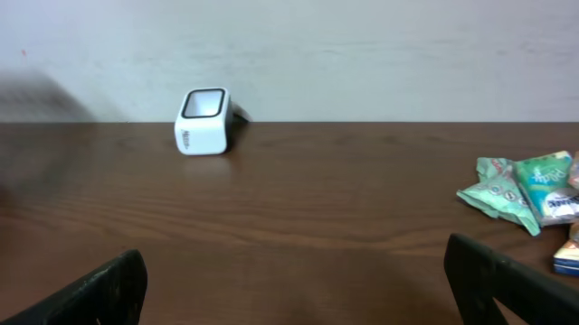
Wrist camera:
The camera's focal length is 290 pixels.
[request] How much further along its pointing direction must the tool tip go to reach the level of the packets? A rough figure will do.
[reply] The packets: 22 cm.
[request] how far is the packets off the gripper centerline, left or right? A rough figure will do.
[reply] It's 27 cm right.
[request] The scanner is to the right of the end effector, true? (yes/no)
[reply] No.
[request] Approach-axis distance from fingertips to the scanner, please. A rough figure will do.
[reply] Approx. 41 cm.
